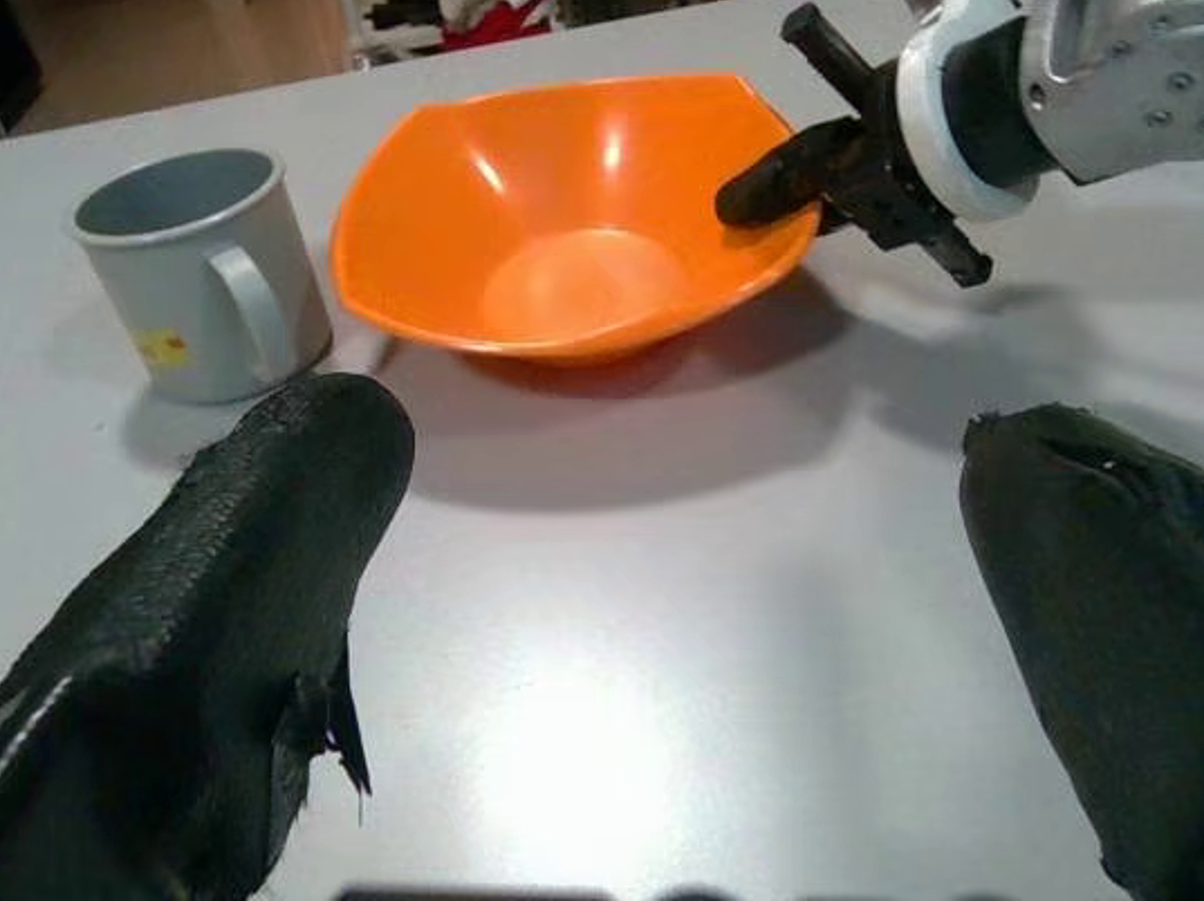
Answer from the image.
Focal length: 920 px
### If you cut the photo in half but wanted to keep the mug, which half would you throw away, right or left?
right

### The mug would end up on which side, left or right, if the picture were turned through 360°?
left

